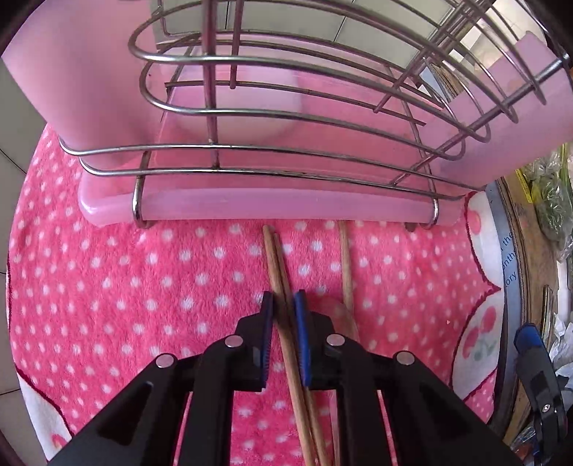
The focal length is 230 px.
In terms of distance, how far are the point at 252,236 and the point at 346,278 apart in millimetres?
64

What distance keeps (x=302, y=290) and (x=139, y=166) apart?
0.356ft

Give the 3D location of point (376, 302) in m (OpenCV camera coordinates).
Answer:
(0.061, 0.046, 0.138)

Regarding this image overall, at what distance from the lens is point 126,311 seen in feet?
0.337

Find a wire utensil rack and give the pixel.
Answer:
[287,169]

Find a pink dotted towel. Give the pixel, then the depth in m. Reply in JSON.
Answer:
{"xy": [140, 286], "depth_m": 0.109}

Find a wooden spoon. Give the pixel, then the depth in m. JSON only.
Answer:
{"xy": [346, 272], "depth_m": 0.137}

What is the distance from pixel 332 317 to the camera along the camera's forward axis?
0.125 m

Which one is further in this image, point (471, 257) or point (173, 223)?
point (471, 257)

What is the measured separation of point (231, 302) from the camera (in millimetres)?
121

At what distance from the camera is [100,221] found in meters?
0.091

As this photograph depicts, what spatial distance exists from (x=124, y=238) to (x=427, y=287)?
0.221 meters

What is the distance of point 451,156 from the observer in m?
0.083

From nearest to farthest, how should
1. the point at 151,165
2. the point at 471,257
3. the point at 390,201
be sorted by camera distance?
the point at 151,165
the point at 390,201
the point at 471,257

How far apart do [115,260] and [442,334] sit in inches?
9.83

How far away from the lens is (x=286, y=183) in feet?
0.352

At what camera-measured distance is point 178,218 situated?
0.100 meters

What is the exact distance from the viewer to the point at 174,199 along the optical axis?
0.095m

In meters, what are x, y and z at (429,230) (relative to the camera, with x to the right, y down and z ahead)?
(0.124, -0.003, 0.168)

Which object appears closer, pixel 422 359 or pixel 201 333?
pixel 201 333
